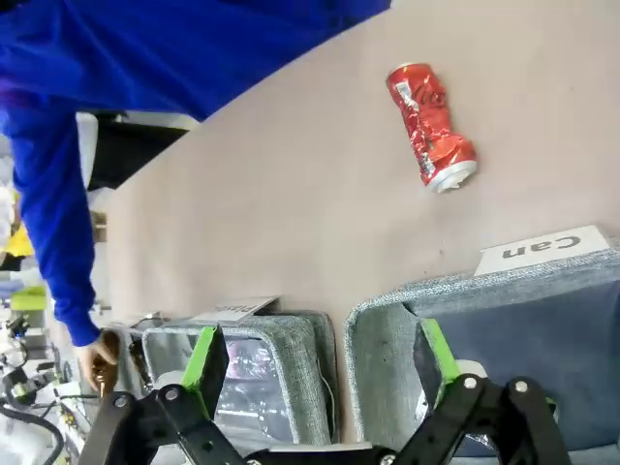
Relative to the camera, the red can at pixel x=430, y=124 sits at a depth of 30.4 cm.
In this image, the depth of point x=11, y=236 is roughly 156.7 cm.
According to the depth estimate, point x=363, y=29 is 39.1 cm from the camera.
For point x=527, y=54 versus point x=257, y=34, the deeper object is point x=257, y=34.
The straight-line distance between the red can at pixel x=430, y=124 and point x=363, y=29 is 18.8 cm.
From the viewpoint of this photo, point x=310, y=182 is 43.8 cm away.
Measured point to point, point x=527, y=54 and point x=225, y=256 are 49.1 cm apart.
